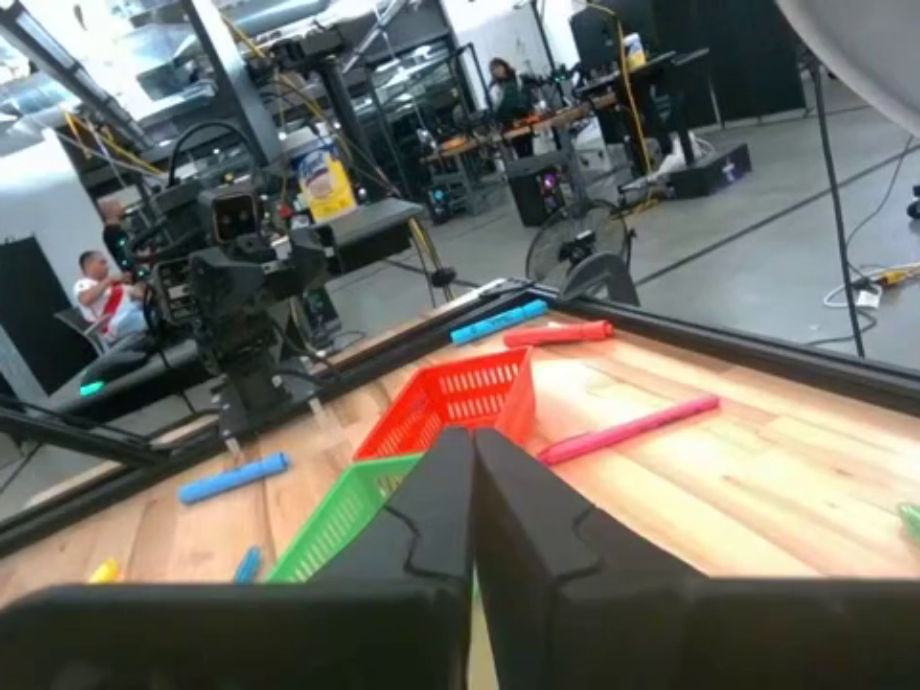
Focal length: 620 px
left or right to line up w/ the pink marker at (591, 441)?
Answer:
Right
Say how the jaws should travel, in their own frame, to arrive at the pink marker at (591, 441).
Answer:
Right 12.0 centimetres, down 16.8 centimetres and forward 30.7 centimetres
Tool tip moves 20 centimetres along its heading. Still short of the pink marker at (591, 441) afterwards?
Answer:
Yep
